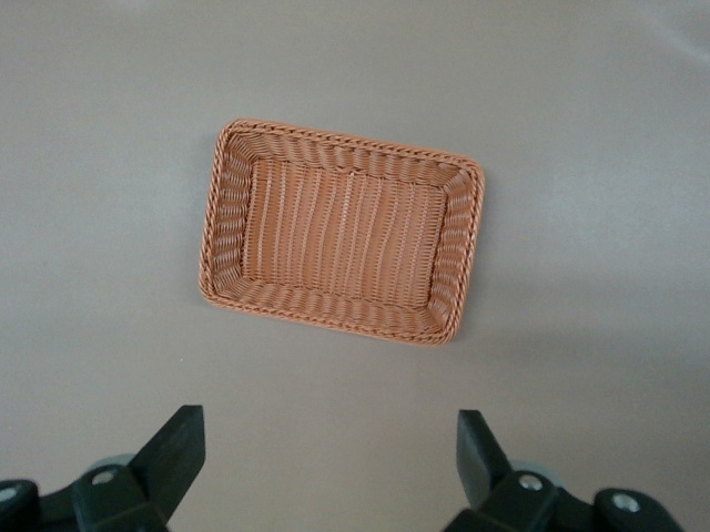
Find the real distance, not the image one, between the brown wicker basket near column 222, row 237 and the spot at column 563, row 326. I need it in mm. Number only.
488
Find the real distance, not the image one, between the spot at column 650, row 52 and the spot at column 88, row 410. I need it in mm. Number only.
947
Find the real distance, not the image one, between the spot at column 189, row 436 and the spot at column 204, row 276. I need it in mm. Number only.
456
Find the real distance, not the image one, between the spot at column 99, row 514 and the spot at column 651, row 47. I need it in mm. Number only.
741
Work out how far the brown wicker basket near column 222, row 237 is from the camera's viewpoint. I need it in mm. Number only.
579
Give me the range from the camera to the spot at column 650, row 52. I need it in mm. Number only.
569
Which is nearer to the camera, would you say: the spot at column 204, row 276 or the spot at column 99, row 514?
spot at column 99, row 514
